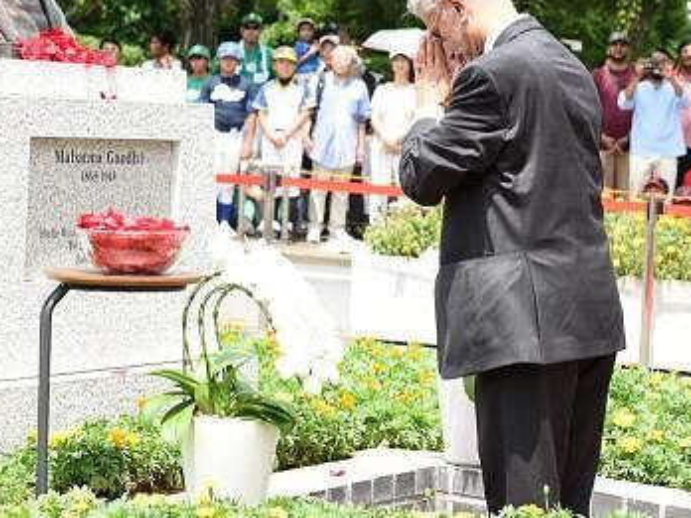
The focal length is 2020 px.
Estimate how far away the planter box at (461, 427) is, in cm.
803.9
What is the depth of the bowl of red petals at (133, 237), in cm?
659.0
